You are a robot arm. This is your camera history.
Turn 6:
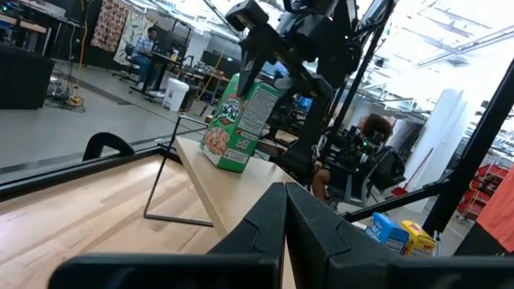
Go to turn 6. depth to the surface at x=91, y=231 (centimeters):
41.0
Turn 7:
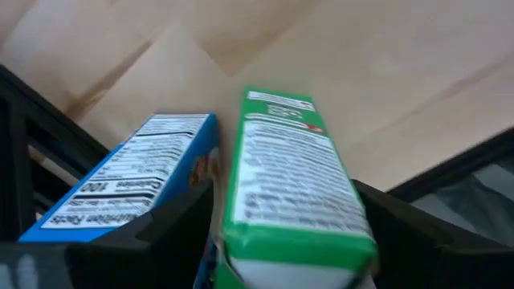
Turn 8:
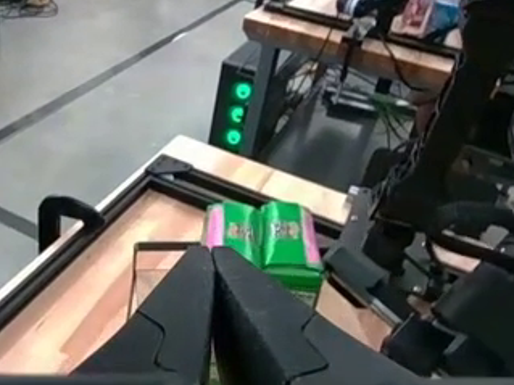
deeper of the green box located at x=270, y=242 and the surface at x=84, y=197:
surface at x=84, y=197
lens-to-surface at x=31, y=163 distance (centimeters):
236.0
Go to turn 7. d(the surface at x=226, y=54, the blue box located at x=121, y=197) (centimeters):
10.0
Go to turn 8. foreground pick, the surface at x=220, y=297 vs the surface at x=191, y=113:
surface at x=220, y=297
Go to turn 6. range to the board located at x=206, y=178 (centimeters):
34.6
